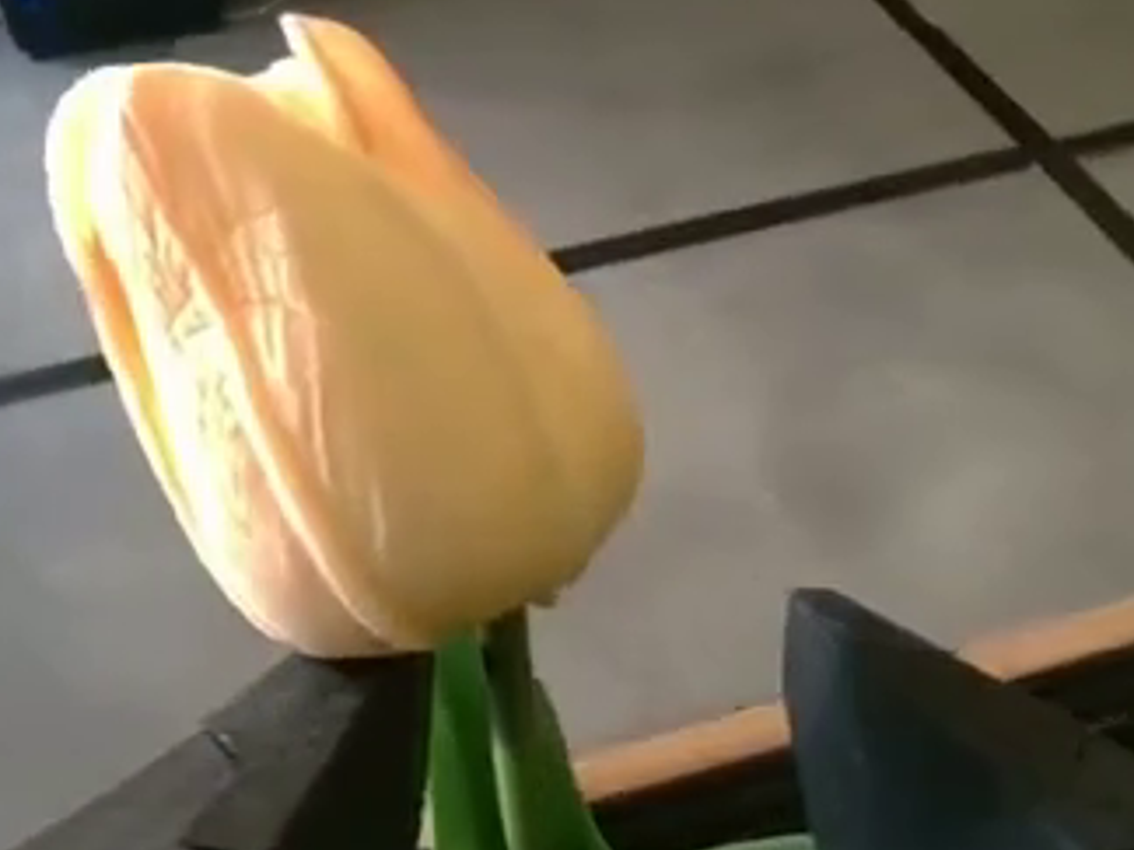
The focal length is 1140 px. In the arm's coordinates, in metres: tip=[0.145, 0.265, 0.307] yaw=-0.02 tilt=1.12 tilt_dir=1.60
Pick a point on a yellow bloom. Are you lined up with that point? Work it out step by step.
Yellow bloom: pixel (344, 337)
Where the gripper would land, going straight down: (623, 648)
Error right in the image ≈ -0.021 m
Error up in the image ≈ 0.010 m
Image right, in the arm's axes = (cos(yaw), sin(yaw)) = (cos(-0.02), sin(-0.02)) = (1.000, -0.020)
Image up, in the arm's axes = (-sin(yaw), cos(yaw)) = (0.020, 1.000)
Move = error right * image right + error up * image up = -0.021 * (1.000, -0.020) + 0.010 * (0.020, 1.000) = (-0.021, 0.010) m
Goal = tip + move = (0.145, 0.265) + (-0.021, 0.010) = (0.124, 0.275) m
Length of the move = sqrt((-0.021)^2 + 0.010^2) = 0.023 m
Lined up (within 0.02 m)? 0.023 >= 0.02, so no
